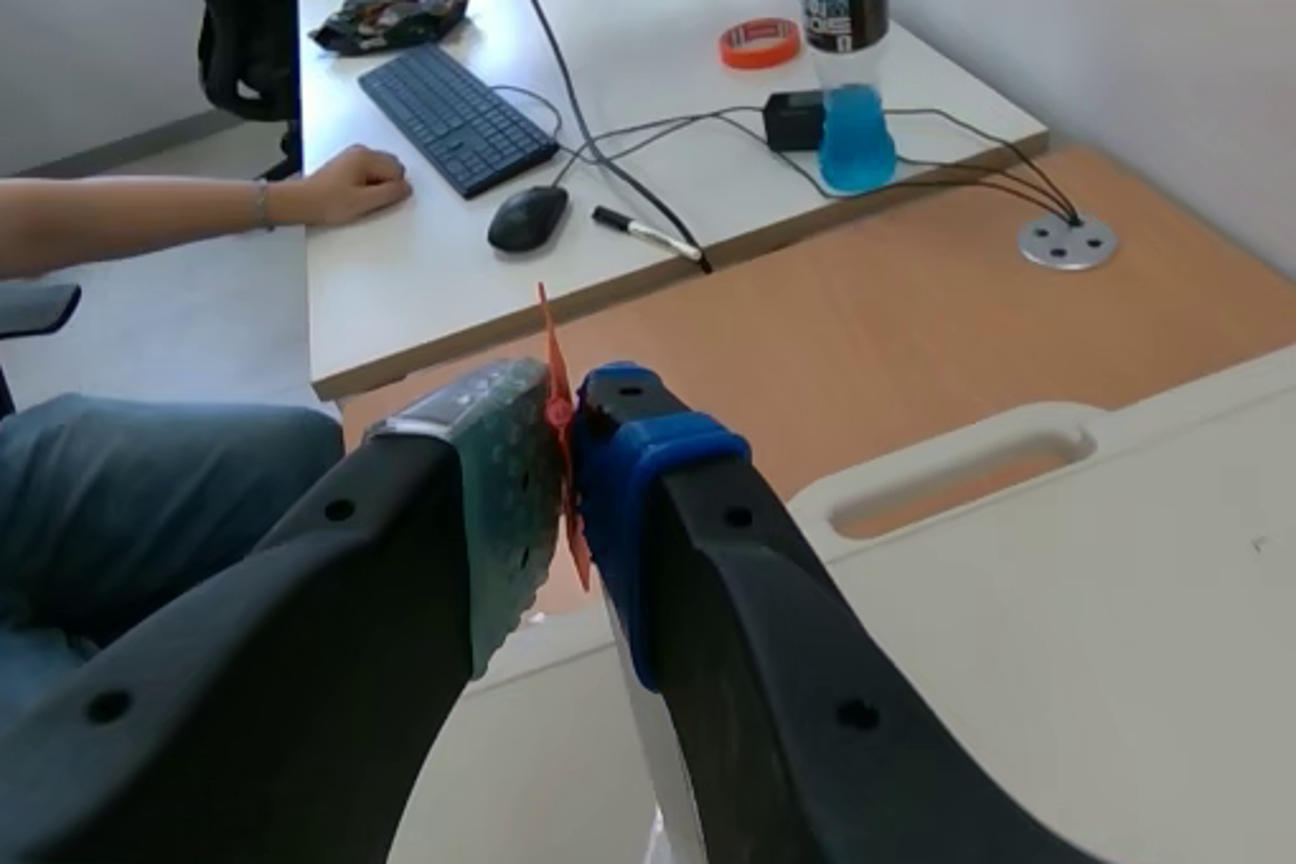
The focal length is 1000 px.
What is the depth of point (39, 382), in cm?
228.9
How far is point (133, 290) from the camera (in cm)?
251.8
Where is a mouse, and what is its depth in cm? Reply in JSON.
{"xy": [524, 224], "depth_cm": 92.2}
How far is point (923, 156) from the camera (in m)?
0.903
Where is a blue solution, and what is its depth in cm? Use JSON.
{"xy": [857, 148], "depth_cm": 87.8}
